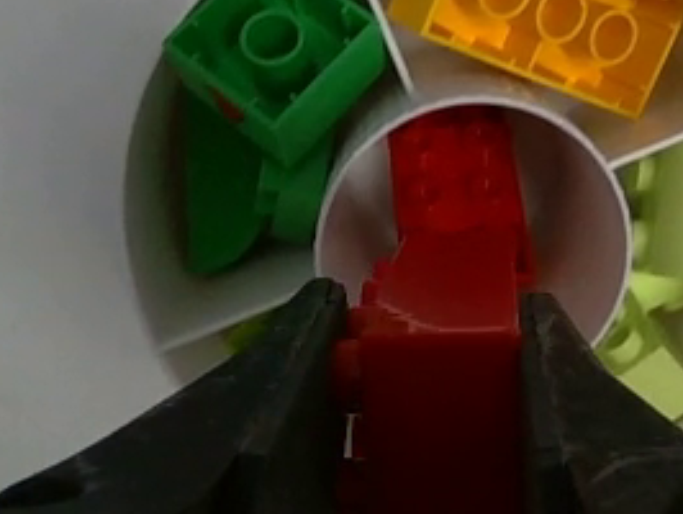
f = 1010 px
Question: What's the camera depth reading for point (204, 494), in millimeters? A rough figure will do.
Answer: Maybe 75mm.

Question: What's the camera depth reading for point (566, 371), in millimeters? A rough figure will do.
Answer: Maybe 106mm.

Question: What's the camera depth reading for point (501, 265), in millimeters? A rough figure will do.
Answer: Maybe 154mm.

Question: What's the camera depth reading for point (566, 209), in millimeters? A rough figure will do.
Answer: Maybe 211mm.

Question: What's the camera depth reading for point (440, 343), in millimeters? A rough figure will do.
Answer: Maybe 121mm.

